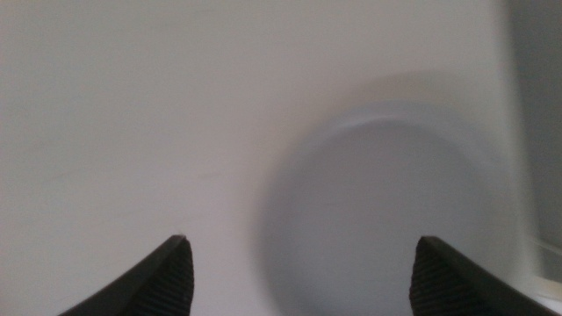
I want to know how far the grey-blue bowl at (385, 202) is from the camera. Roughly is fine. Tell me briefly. 30 centimetres, roughly.
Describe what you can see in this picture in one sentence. A blurry view shows a round greyish dish-like object on a pale surface, with a darker grey area along the right edge and two dark gripper fingers at the bottom.
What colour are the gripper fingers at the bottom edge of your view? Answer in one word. Black
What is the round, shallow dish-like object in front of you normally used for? A dish like that is normally used for holding or serving food.
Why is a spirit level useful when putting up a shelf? It shows whether the shelf is sitting perfectly horizontal.
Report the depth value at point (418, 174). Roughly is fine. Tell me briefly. The depth is 30 centimetres.
